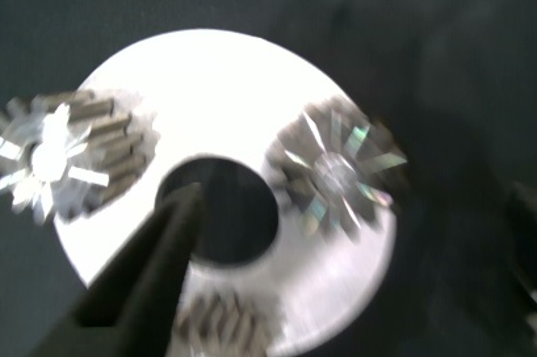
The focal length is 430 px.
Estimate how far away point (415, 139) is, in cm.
16.0
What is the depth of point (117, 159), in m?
0.148
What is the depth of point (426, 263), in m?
0.177
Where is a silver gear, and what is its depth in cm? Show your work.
Location: (66, 160)
Edge pixels: (55, 96), (72, 217)
Apparent span = sqrt((72 - 55)^2 + (217 - 96)^2) = 122 px
True span: about 3.9 cm
Depth = focal length * true span / apparent span = 430 * 3.9 / 122 = 13.7 cm
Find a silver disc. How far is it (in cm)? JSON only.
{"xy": [212, 85], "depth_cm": 15.2}
